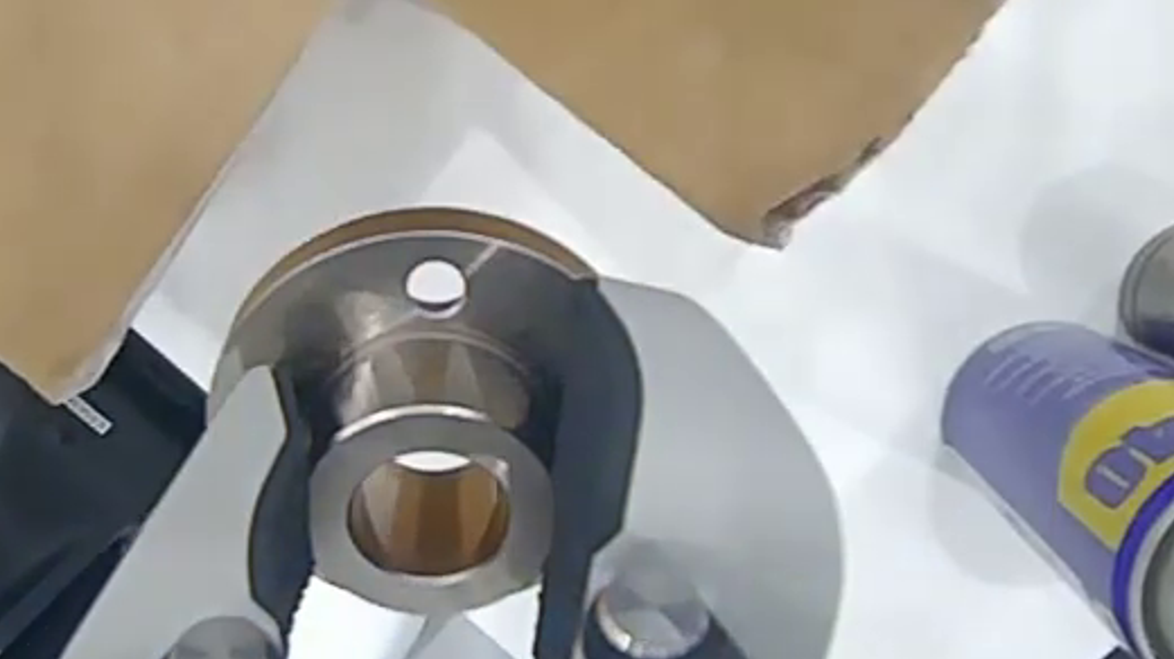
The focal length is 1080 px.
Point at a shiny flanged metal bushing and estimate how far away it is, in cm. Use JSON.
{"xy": [412, 330], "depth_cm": 12.1}
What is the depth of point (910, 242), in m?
0.368
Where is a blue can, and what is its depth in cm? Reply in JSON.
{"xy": [1143, 472], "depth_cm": 24.0}
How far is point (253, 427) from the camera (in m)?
0.113
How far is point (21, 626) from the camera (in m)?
0.779
